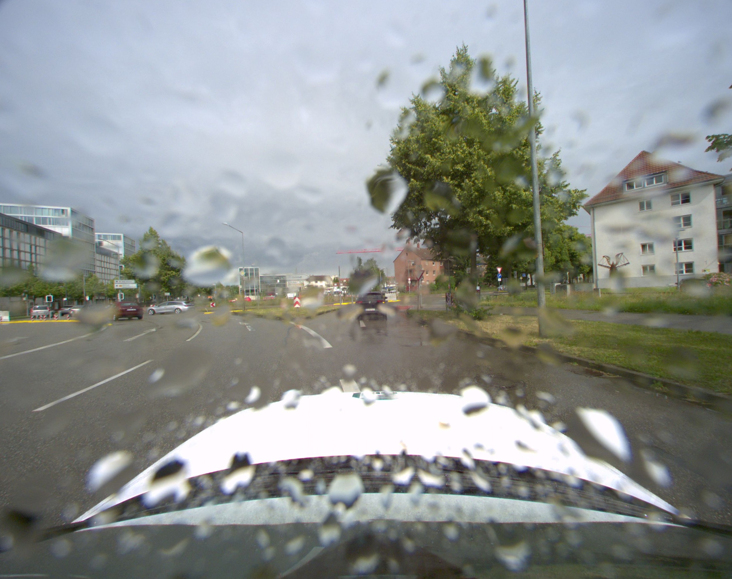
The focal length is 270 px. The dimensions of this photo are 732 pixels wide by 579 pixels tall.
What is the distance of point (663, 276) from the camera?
33.3 metres

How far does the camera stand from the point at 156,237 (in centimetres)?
5109

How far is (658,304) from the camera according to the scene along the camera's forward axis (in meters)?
11.4

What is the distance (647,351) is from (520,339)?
234cm

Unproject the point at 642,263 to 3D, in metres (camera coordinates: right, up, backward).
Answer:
(34.22, 3.09, -34.59)

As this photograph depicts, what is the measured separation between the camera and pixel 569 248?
234ft

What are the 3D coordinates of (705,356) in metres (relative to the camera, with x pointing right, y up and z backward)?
(5.92, -1.21, -4.85)

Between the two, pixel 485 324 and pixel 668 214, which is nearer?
pixel 485 324

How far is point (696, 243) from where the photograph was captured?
31331 millimetres

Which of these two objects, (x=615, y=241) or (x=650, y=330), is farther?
(x=615, y=241)

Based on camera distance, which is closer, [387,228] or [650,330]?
[650,330]

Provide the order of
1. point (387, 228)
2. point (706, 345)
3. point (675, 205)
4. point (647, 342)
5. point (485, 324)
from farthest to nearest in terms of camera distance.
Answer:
1. point (675, 205)
2. point (387, 228)
3. point (485, 324)
4. point (647, 342)
5. point (706, 345)

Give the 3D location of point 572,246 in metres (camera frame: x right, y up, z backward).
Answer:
(52.13, 10.60, -71.12)

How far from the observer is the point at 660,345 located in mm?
5683

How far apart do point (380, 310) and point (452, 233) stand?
19.0ft

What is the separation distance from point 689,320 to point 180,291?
74669 millimetres

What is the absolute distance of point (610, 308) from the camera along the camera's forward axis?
1291cm

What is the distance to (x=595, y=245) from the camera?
37851mm

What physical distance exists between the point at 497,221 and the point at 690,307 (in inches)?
321

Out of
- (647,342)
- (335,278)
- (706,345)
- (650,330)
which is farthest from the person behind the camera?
(335,278)

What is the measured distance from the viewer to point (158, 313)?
29.3 meters

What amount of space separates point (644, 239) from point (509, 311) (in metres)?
33.4

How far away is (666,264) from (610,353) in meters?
41.9
